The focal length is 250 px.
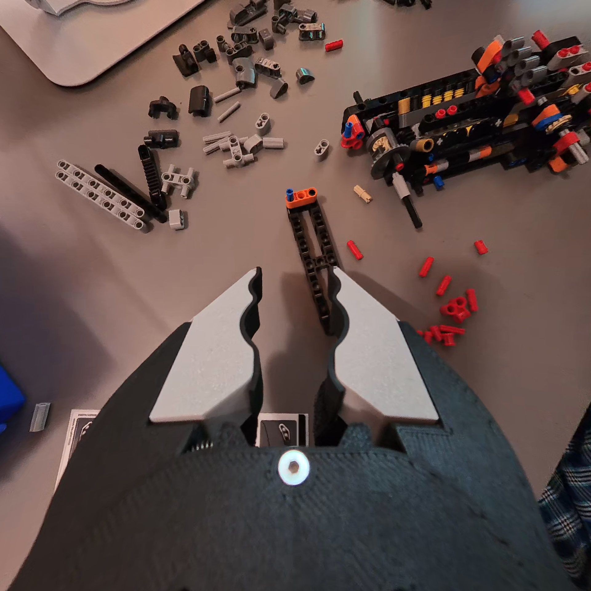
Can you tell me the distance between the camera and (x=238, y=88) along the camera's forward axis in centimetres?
21.1

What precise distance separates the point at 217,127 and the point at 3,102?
19.5cm

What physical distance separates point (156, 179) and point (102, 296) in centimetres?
9.8

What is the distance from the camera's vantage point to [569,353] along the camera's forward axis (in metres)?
0.166

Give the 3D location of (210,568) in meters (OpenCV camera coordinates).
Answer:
(-0.013, 0.042, 0.038)

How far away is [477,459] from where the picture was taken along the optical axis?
5.4 centimetres

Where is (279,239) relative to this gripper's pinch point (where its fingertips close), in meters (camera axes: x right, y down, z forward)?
(-0.012, -0.027, 0.037)

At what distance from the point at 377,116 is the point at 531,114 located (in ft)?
0.396

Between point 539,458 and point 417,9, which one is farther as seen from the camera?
point 417,9

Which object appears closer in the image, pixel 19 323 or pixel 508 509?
pixel 508 509

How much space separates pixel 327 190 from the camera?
194 mm

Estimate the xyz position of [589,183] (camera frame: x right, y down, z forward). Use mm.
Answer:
(222, -85, 188)

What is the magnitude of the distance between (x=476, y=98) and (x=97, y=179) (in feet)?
0.941

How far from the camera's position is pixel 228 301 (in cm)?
10.4

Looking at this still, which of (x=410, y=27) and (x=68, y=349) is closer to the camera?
(x=68, y=349)

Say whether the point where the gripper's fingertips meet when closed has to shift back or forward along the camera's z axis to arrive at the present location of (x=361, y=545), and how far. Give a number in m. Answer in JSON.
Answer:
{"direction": "back", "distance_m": 0.112}

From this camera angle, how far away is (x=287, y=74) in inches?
8.50

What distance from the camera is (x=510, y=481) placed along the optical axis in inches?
1.99

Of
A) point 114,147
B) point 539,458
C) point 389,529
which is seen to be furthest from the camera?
point 114,147

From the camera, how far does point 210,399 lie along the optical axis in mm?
66

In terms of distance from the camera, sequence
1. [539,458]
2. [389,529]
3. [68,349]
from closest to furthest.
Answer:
1. [389,529]
2. [539,458]
3. [68,349]

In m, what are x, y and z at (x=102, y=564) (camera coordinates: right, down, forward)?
(-0.030, 0.042, 0.038)

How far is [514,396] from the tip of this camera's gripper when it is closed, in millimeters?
165

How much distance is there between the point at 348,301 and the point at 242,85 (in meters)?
0.221

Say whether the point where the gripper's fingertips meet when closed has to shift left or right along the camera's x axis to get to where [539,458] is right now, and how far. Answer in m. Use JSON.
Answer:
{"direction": "right", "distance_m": 0.152}

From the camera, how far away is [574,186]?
188mm
